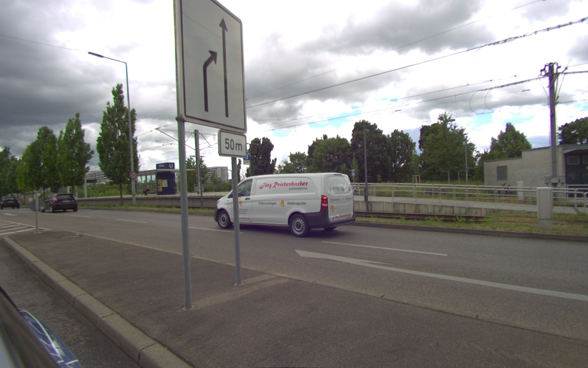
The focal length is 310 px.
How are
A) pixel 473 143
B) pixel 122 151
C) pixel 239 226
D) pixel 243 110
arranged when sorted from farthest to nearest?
pixel 473 143 > pixel 122 151 > pixel 239 226 > pixel 243 110

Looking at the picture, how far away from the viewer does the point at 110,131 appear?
83.9ft

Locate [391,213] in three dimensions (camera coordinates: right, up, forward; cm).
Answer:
(570, -164, 1702)

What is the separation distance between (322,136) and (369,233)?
4271 centimetres

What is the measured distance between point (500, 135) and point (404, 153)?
41.8 ft

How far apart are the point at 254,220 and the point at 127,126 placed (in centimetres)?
2139

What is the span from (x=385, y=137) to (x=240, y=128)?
142 ft

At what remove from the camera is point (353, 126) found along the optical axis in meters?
45.8

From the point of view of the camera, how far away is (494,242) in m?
7.52

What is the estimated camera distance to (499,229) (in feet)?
28.5

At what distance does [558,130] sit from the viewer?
61.7 feet

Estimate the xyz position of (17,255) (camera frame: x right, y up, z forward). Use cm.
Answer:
(-603, -156, 678)

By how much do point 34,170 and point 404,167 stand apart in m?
49.2

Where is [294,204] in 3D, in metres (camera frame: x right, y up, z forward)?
(0.14, -0.61, 8.97)

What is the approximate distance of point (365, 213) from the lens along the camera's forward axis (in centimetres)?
858

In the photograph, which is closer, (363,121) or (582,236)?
(582,236)

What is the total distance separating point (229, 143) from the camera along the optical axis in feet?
13.5

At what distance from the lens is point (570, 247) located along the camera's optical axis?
6.79m

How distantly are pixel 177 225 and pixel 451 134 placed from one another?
1086 inches

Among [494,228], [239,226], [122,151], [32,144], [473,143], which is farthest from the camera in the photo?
[32,144]

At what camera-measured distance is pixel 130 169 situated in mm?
25759

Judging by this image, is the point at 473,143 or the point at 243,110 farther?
the point at 473,143
